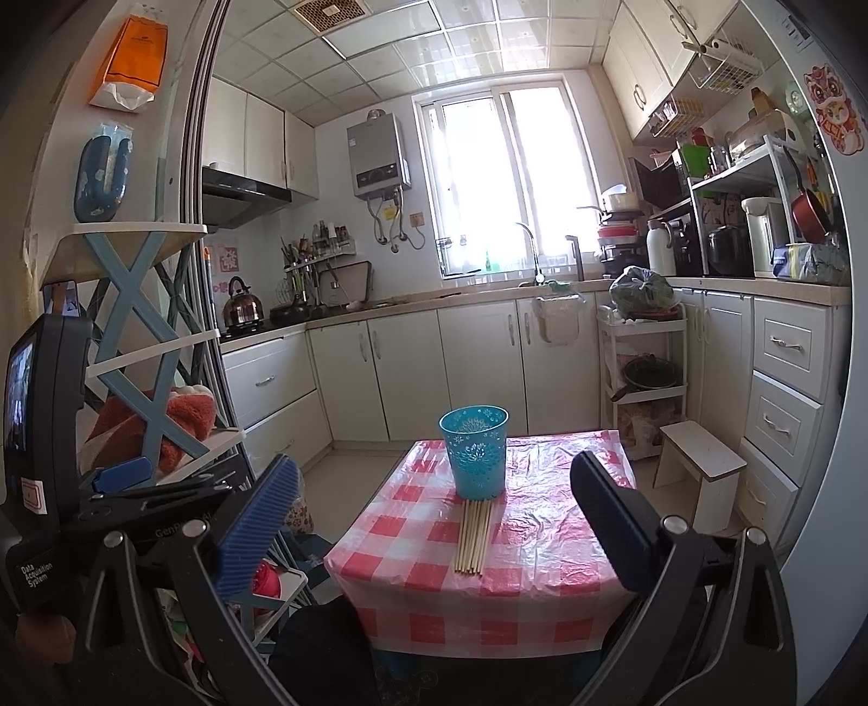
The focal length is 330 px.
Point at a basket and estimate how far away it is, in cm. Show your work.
Pixel: (486, 452)
Endpoints: (447, 452), (505, 452)
Apparent span = 505 − 447 = 58 px
Physical span ≈ 10.9 cm
Depth = focal length × physical span ÷ apparent span = 330 × 10.9 ÷ 58 = 62.0 cm
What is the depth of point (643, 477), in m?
1.121
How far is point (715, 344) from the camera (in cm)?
89.1
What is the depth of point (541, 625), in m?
0.355
